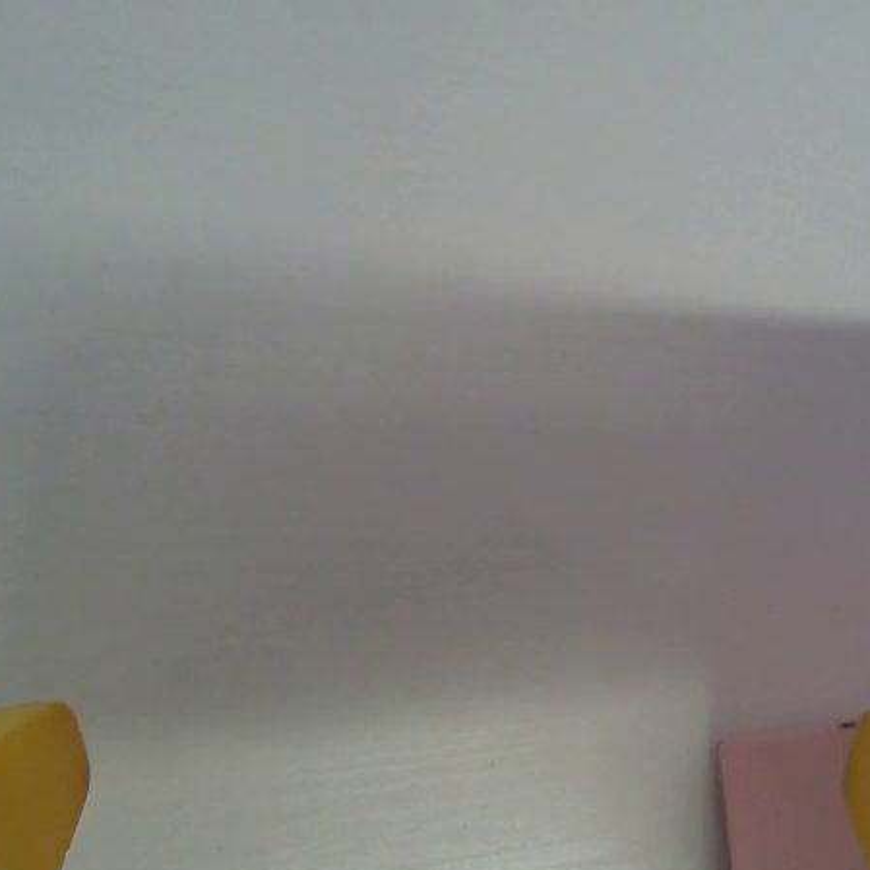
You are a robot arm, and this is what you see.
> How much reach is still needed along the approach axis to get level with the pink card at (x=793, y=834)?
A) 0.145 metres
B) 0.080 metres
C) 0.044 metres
C) 0.044 metres
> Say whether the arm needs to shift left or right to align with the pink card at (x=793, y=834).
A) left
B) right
B) right
